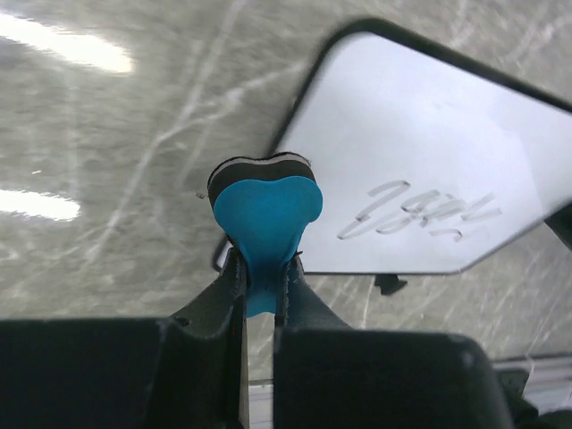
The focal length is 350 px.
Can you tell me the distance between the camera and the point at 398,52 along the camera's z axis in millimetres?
152

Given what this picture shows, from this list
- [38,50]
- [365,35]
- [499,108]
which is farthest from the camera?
[38,50]

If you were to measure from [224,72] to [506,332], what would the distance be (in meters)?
0.546

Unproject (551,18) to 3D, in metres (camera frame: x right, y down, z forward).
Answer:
(0.305, -0.226, 0.396)

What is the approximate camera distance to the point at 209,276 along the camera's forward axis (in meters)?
0.306

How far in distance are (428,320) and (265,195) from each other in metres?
0.402

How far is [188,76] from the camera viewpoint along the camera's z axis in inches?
10.14

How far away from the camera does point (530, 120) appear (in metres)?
0.214

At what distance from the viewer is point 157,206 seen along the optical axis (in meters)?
0.273

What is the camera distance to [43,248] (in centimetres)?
24.8

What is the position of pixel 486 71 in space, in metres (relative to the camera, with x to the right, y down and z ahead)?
(0.102, -0.073, 0.175)

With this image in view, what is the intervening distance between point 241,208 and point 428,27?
319 millimetres

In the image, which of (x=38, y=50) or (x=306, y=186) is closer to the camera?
(x=306, y=186)

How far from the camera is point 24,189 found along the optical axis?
0.769 feet

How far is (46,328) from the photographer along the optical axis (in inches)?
1.34

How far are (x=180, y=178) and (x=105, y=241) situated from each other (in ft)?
0.241

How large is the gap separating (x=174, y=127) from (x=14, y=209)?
0.122m

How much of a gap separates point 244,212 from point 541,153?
0.238 m

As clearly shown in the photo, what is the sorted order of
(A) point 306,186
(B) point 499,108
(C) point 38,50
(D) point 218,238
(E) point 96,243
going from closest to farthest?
(A) point 306,186, (B) point 499,108, (C) point 38,50, (E) point 96,243, (D) point 218,238

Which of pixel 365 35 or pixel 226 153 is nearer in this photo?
pixel 365 35

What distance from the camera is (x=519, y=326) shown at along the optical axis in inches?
21.21

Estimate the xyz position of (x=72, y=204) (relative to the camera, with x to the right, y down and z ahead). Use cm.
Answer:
(-15.2, -0.9, 24.8)
